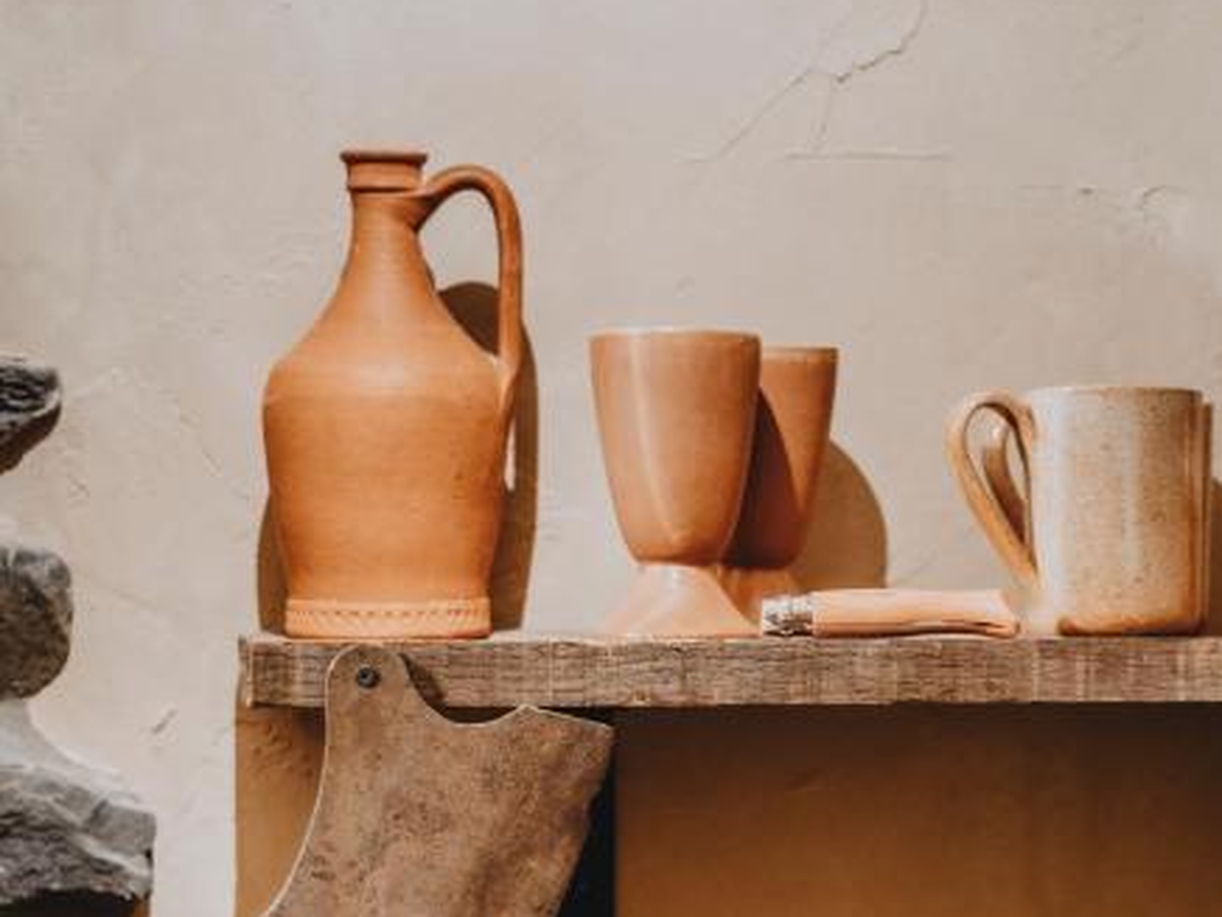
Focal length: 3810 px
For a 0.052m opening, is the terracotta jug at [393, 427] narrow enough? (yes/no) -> No
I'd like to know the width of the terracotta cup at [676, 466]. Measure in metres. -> 0.06m
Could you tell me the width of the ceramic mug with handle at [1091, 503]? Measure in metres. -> 0.11m
